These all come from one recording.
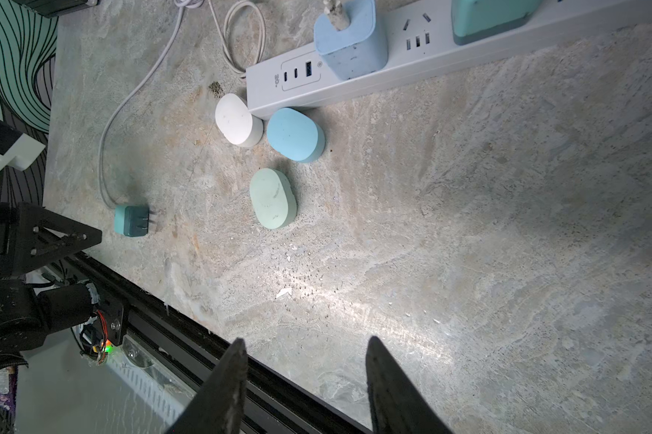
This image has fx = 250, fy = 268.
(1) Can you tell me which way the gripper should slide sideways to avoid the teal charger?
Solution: left
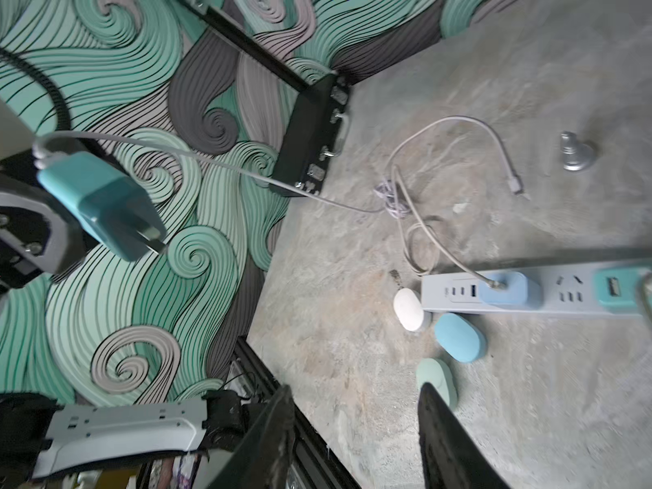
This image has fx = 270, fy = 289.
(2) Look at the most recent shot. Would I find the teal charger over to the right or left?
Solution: left
